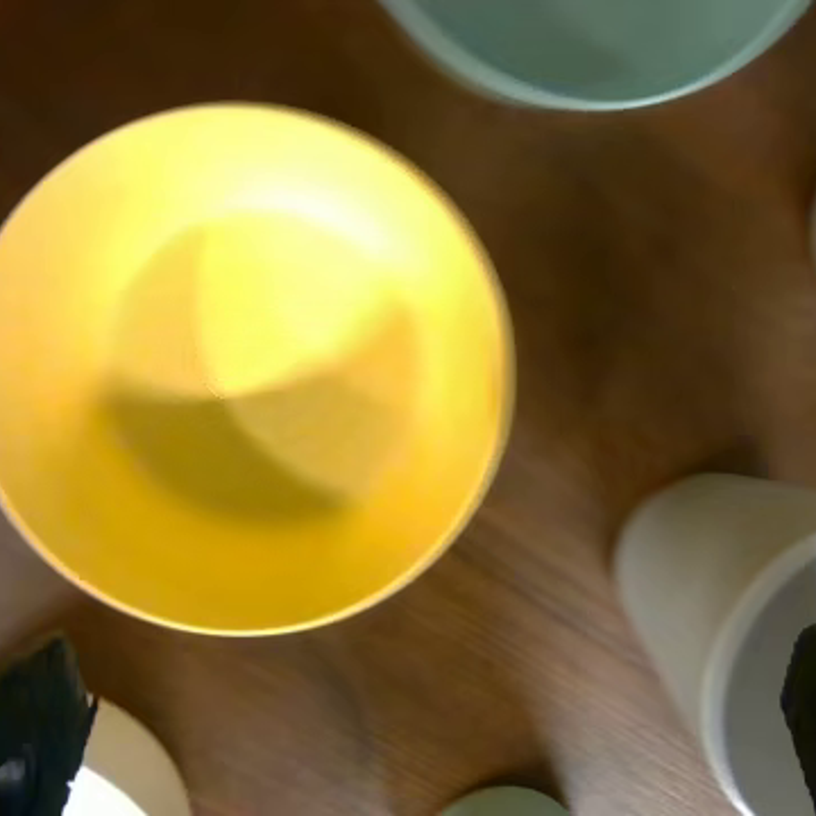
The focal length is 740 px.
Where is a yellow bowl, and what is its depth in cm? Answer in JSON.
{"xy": [239, 361], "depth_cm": 21.0}
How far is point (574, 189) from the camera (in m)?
0.218
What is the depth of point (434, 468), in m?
0.201
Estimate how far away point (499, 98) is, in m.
0.212
